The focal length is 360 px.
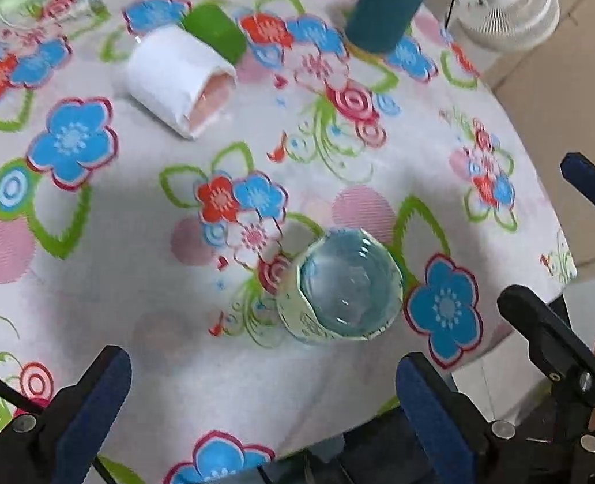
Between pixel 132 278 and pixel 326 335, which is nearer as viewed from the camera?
pixel 326 335

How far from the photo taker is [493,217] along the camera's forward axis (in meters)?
0.329

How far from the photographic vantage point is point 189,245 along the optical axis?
24.6 cm

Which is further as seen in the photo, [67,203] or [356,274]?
[67,203]

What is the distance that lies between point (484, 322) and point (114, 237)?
1.051 ft

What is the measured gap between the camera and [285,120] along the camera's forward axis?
0.297 m

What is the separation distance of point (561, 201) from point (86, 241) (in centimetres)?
143.7

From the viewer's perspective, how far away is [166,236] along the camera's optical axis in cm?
24.4

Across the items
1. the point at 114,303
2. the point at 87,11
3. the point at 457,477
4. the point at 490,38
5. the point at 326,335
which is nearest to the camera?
the point at 457,477

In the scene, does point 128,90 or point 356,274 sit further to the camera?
point 128,90

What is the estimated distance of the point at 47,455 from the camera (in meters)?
0.055

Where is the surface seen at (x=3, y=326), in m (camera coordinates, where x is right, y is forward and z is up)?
(-0.216, 0.190, -0.062)

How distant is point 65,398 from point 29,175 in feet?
0.795

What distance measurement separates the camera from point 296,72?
0.318 m

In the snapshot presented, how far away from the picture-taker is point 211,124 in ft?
0.916

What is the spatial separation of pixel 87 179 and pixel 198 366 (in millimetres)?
167

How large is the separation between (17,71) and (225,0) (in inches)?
9.61

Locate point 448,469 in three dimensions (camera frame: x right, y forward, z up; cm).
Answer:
(4.2, 7.3, -5.9)

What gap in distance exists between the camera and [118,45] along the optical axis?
284mm

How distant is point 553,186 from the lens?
3.540ft

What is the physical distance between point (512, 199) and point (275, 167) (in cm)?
26.9

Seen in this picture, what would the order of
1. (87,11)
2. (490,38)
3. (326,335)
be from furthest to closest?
(490,38), (87,11), (326,335)

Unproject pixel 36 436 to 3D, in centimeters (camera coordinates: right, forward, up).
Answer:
(-6.2, 5.8, -4.7)
